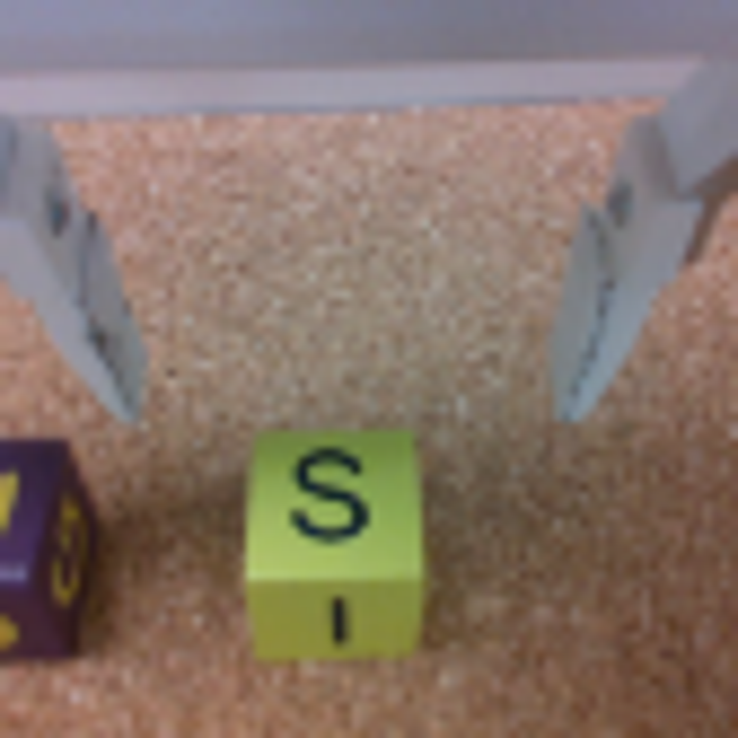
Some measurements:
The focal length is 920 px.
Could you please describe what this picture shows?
Two grey gripper fingers are held above a speckled brown surface, with a yellow-green block marked with a letter S on top and a dark purple block with yellow markings partly in view at the left.
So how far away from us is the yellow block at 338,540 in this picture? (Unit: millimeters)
Around 174 mm
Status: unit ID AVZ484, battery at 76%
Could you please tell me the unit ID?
The unit ID is AVZ484.
